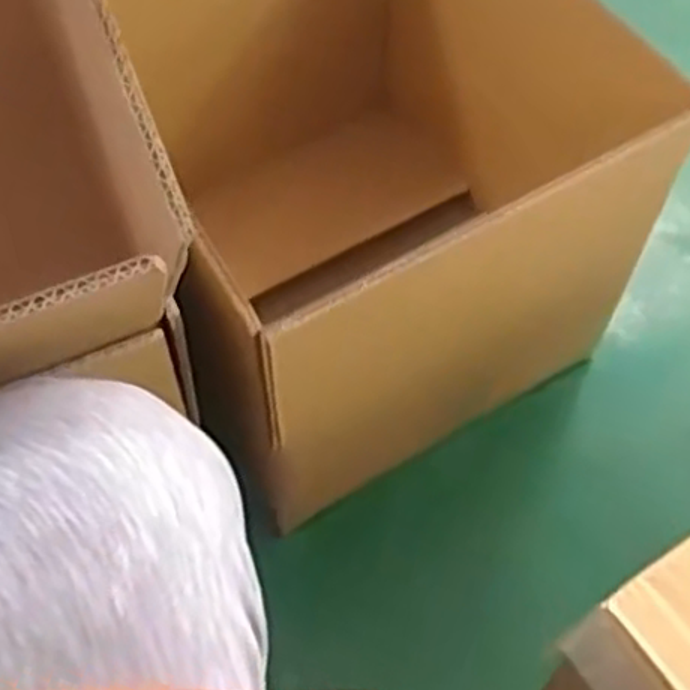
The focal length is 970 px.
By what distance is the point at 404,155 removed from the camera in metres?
1.018

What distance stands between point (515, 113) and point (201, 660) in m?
0.542

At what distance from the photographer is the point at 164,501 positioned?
357 mm

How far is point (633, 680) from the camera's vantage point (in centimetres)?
46.5

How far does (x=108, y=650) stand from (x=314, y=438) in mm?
371

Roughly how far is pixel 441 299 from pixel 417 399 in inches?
5.97

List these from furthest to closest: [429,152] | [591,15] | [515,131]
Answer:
[429,152]
[515,131]
[591,15]

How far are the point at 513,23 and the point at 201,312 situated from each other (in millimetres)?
369

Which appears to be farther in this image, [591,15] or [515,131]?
[515,131]

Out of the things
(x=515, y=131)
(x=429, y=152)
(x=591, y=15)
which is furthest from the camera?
(x=429, y=152)

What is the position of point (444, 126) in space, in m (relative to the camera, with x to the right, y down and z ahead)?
(0.106, -0.232, 1.013)

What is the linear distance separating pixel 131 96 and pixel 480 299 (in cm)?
34.1

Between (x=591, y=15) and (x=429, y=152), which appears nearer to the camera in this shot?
(x=591, y=15)

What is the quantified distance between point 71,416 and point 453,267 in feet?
0.941

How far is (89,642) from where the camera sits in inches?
13.29

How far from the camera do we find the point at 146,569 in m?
0.347

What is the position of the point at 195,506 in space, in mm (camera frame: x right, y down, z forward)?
(-55, 58, 366)

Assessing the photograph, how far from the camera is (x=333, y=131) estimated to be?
0.961 m

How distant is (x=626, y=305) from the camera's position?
95.7 cm

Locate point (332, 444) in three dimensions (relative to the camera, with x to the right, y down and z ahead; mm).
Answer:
(-10, 71, 740)

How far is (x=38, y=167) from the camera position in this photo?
778 mm

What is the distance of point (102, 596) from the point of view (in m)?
0.339
